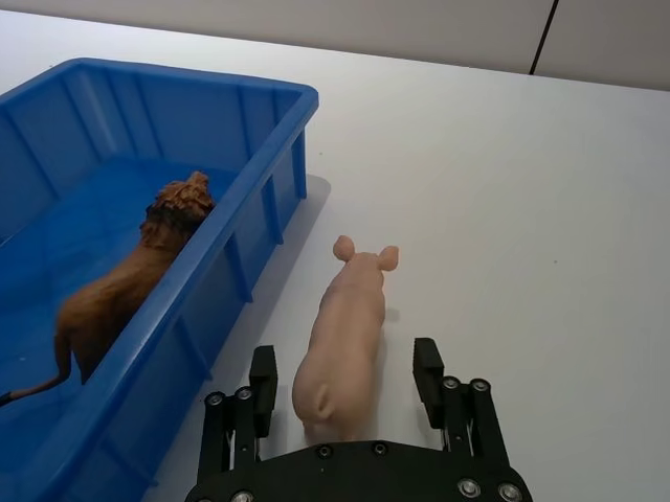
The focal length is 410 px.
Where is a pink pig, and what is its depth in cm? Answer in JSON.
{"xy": [352, 324], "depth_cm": 15.7}
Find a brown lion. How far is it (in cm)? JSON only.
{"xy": [135, 277], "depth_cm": 16.9}
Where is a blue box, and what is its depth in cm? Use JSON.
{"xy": [263, 184], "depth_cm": 19.5}
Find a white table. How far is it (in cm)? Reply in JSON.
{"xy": [504, 208], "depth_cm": 28.7}
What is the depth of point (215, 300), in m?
0.183
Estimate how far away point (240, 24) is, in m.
0.503
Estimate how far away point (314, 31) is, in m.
0.485
